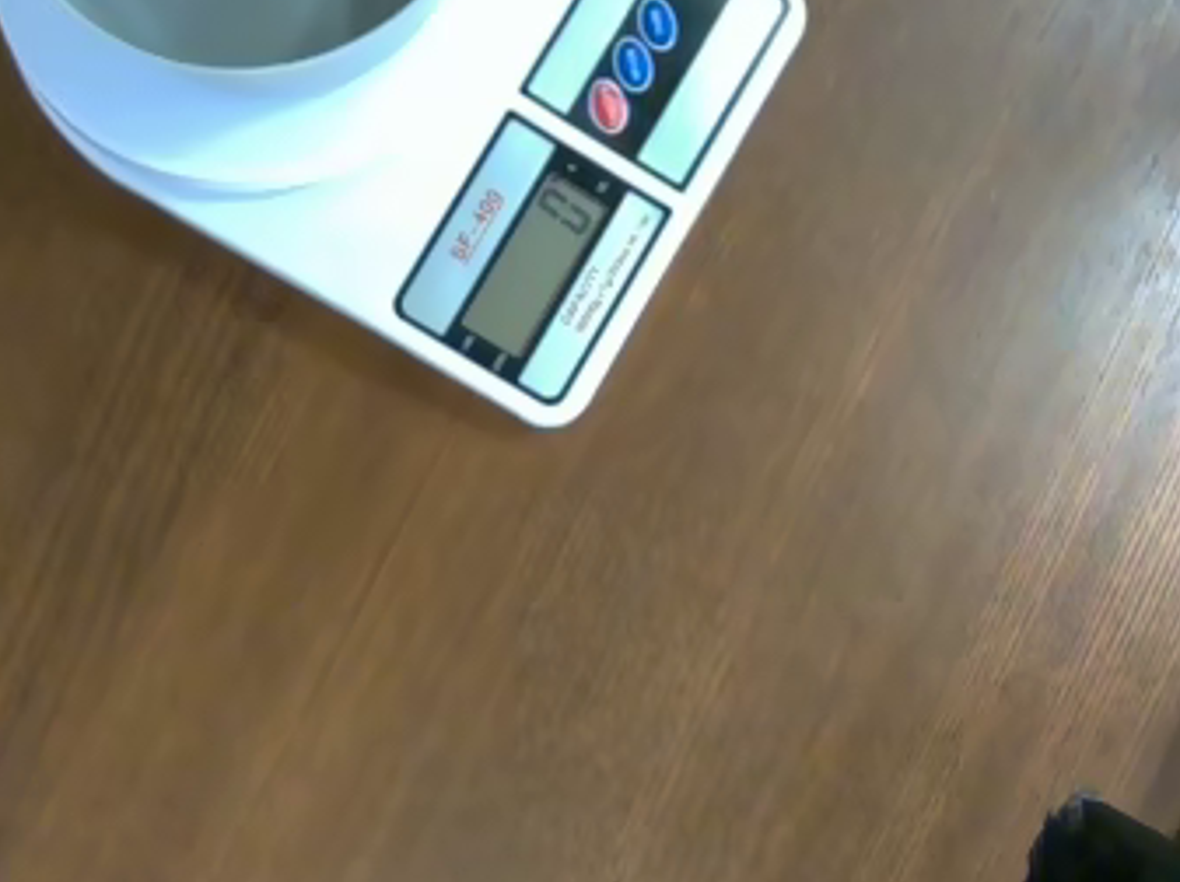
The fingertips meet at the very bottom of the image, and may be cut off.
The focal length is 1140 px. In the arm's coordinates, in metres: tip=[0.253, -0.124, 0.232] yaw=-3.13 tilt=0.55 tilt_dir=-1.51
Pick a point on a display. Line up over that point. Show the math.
Display: at (551, 239)
Spot straight below the gripper: (536, 637)
Gap right in the image ≈ 0.002 m
Gap up in the image ≈ 0.115 m
Image right, in the arm's axes = (cos(yaw), sin(yaw)) = (cos(-3.13), sin(-3.13)) = (-1.000, -0.012)
Image up, in the arm's axes = (-sin(yaw), cos(yaw)) = (0.012, -1.000)
Move = gap right × image right + gap up × image up = 0.002 × (-1.000, -0.012) + 0.115 × (0.012, -1.000) = (-0.001, -0.115) m
Goal = tip + move = (0.253, -0.124) + (-0.001, -0.115) = (0.252, -0.239) m
Length of the move = √((-0.001)² + (-0.115)²) = 0.115 m
Lined up before moving (within 0.02 m)? 0.115 ≥ 0.02, so no
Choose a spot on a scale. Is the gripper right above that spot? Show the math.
Scale: at (463, 190)
Spot straight below the gripper: (536, 637)
Gap right in the image ≈ -0.023 m
Gap up in the image ≈ 0.127 m
Image right, in the arm's axes = (cos(yaw), sin(yaw)) = (cos(-3.13), sin(-3.13)) = (-1.000, -0.012)
Image up, in the arm's axes = (-sin(yaw), cos(yaw)) = (0.012, -1.000)
Move = gap right × image right + gap up × image up = -0.023 × (-1.000, -0.012) + 0.127 × (0.012, -1.000) = (0.025, -0.127) m
Goal = tip + move = (0.253, -0.124) + (0.025, -0.127) = (0.278, -0.251) m
Length of the move = √(0.025² + (-0.127)²) = 0.129 m
Lined up (within 0.02 m)? 0.129 ≥ 0.02, so no
